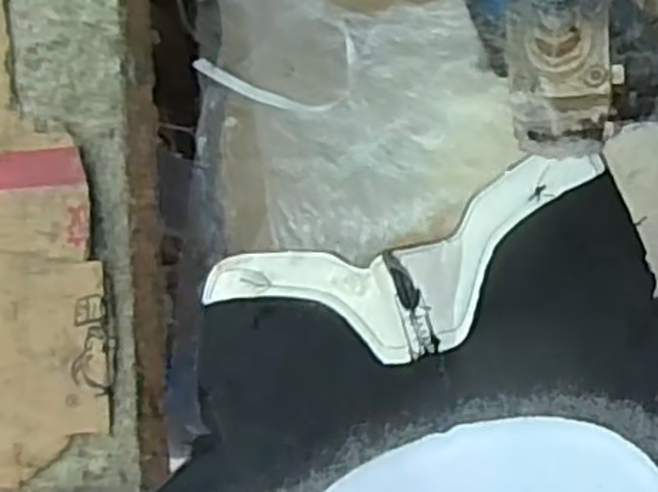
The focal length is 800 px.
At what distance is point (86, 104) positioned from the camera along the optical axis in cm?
67.9

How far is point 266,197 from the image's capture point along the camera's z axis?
71.8 centimetres

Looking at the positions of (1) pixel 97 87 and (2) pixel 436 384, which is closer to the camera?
(2) pixel 436 384

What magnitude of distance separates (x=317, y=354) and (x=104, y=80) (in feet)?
1.13

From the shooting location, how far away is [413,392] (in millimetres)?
406

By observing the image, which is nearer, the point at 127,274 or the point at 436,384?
the point at 436,384

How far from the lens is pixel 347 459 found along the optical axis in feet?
1.30

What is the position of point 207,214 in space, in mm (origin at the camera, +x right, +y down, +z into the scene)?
(-102, -24, 755)

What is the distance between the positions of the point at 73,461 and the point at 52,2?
1.163 feet

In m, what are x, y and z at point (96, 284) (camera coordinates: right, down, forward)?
(-0.170, 0.033, 0.651)

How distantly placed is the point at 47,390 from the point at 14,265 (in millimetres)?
100

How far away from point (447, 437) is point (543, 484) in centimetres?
5.3

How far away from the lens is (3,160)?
699 millimetres

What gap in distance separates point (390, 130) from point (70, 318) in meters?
0.29

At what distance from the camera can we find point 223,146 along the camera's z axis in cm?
73.1

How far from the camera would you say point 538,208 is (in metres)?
0.40

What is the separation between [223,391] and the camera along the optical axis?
426 millimetres

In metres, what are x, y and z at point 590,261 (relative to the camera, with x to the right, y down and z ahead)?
(0.126, 0.007, 0.376)

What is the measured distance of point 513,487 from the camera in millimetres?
373

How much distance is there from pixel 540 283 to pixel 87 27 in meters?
0.45
